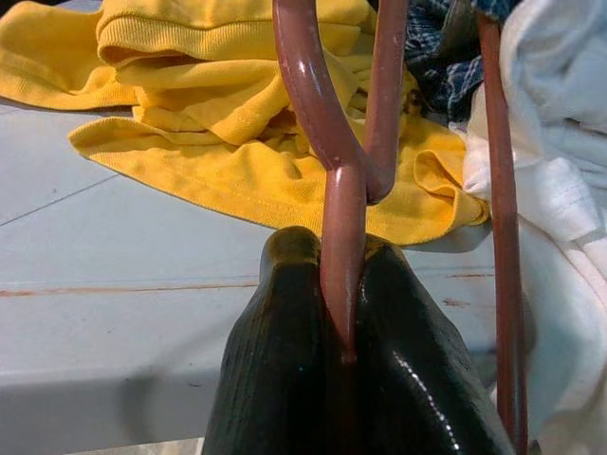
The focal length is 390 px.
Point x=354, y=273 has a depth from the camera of 7 cm.
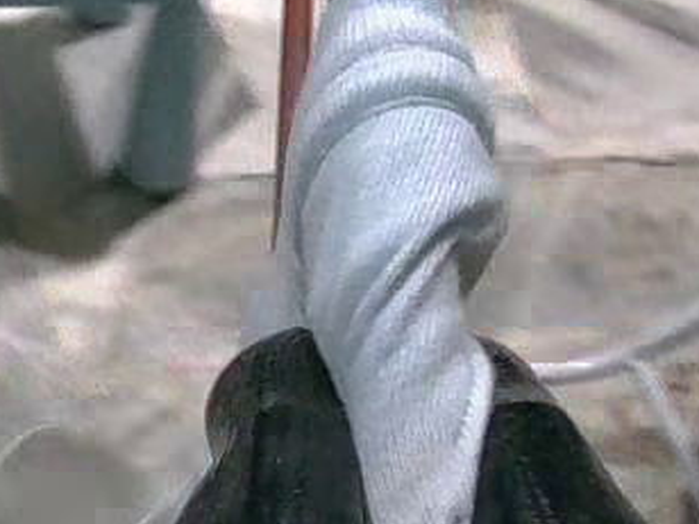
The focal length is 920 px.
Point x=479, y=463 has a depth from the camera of 7 cm.
